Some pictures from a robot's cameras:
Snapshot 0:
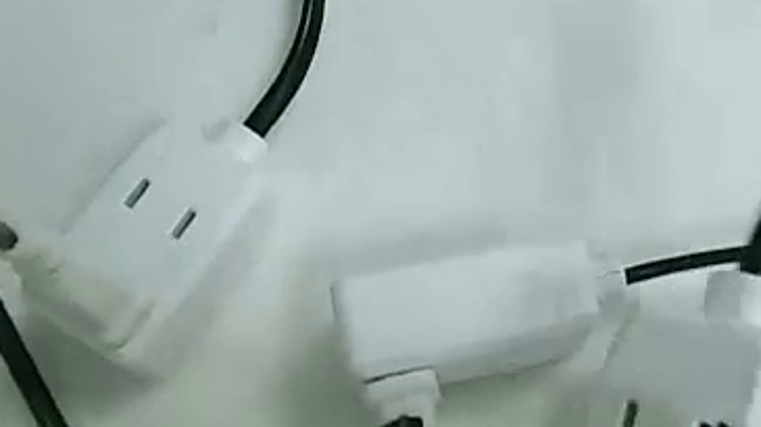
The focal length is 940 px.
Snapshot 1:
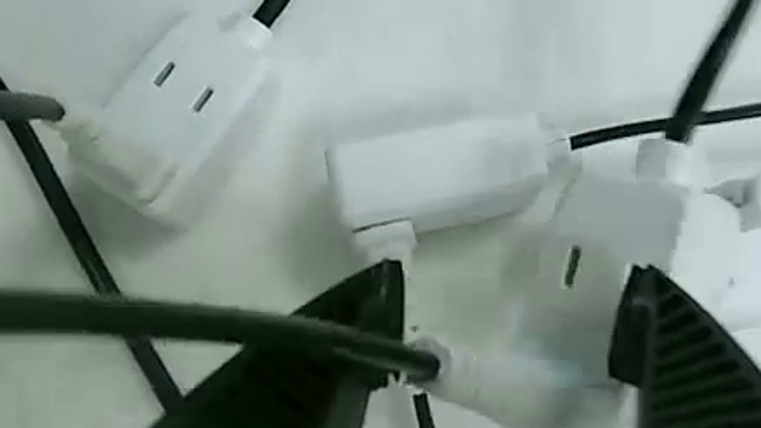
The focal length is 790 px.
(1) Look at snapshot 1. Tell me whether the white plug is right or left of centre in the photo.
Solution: Left
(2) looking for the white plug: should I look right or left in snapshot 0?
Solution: Left
